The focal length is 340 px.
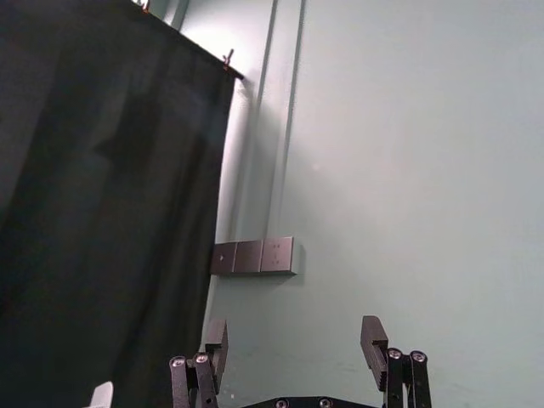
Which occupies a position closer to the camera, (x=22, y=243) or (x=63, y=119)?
(x=22, y=243)

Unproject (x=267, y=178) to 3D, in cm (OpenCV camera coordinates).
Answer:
(-1.2, -7.7, 97.3)

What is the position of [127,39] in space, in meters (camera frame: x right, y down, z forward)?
(-0.403, -0.461, 0.925)

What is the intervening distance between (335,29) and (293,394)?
3.330 feet

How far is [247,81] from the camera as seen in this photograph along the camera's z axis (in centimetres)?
119.6

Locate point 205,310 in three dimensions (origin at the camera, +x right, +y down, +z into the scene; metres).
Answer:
(-0.178, 0.285, 0.898)

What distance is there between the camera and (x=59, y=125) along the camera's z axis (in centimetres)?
77.2

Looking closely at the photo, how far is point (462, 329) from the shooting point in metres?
0.580

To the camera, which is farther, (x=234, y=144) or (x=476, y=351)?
(x=234, y=144)

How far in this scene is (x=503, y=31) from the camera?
0.725 meters

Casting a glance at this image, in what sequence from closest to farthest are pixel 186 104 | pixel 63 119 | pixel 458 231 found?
pixel 458 231 < pixel 63 119 < pixel 186 104

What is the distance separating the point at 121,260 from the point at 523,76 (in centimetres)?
96.7

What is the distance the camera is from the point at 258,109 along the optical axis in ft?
3.621

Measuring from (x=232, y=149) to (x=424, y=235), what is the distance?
2.156ft

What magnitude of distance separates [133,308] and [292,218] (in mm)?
450

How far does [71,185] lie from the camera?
77.0 cm

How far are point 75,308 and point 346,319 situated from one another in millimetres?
590

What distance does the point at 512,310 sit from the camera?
1.805 feet

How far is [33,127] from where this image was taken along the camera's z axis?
736 millimetres

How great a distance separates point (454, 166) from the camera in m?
0.686

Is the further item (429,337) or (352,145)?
(352,145)

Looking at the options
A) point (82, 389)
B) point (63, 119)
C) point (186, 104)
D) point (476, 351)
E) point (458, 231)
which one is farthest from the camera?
point (186, 104)

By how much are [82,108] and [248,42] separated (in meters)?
0.713
